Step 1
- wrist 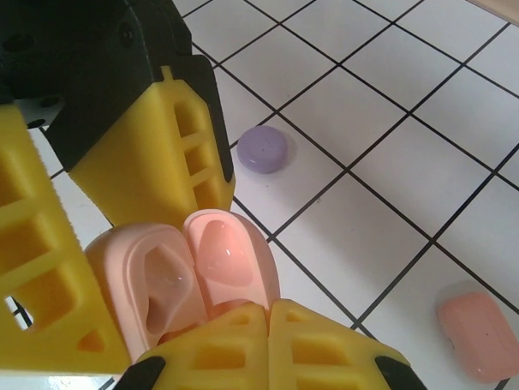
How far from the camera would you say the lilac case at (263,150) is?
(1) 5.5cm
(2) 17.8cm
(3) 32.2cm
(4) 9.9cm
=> 3
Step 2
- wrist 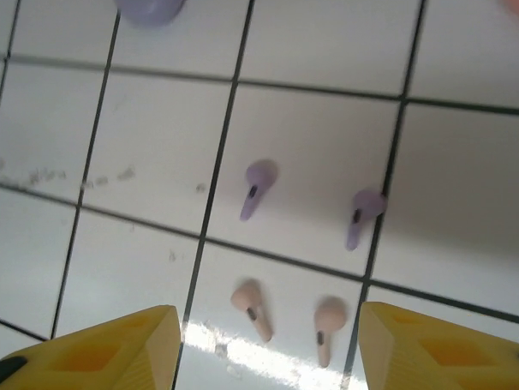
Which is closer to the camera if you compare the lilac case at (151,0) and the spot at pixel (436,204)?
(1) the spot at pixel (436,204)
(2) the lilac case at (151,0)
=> 1
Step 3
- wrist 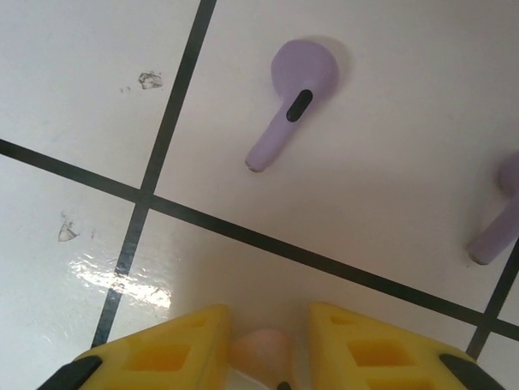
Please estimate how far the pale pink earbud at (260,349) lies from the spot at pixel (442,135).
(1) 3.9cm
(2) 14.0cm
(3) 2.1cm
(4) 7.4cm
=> 4
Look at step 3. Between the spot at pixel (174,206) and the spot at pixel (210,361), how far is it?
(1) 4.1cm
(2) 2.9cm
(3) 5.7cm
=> 1
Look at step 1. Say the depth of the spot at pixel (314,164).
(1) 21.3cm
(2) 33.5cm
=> 2
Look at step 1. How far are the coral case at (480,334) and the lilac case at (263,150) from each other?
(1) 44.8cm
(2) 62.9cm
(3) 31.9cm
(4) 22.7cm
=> 4
